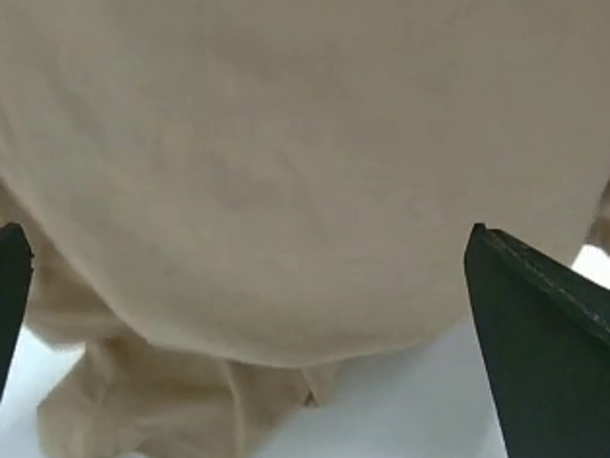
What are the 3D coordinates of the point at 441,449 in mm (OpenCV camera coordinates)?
(79, 127, 458)

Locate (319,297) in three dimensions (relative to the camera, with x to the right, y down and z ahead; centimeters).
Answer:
(0.6, 2.7, 30.9)

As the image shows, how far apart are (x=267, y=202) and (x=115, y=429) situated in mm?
251

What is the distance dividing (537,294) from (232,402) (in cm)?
36.3

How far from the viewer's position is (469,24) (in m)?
0.207

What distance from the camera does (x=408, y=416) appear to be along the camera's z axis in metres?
0.468

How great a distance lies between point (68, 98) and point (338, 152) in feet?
0.285

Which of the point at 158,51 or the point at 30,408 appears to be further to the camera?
the point at 30,408

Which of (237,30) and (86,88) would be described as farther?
(86,88)

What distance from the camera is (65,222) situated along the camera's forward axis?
27.5 cm

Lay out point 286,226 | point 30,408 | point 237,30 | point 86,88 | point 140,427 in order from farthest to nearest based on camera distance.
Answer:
1. point 30,408
2. point 140,427
3. point 286,226
4. point 86,88
5. point 237,30

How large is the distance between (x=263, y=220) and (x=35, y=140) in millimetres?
82

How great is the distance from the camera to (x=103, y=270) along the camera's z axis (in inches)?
11.66

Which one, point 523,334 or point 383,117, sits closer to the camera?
point 523,334

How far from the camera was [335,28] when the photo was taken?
20.8cm

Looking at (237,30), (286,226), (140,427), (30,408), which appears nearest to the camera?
(237,30)

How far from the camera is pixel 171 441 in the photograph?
460 mm

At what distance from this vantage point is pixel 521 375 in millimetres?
122

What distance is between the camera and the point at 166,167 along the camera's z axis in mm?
251

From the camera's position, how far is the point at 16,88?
0.231 m

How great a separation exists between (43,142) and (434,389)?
0.306m

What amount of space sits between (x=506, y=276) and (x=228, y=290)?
18.9 cm

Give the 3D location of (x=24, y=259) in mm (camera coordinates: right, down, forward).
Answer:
(-56, 6, 152)
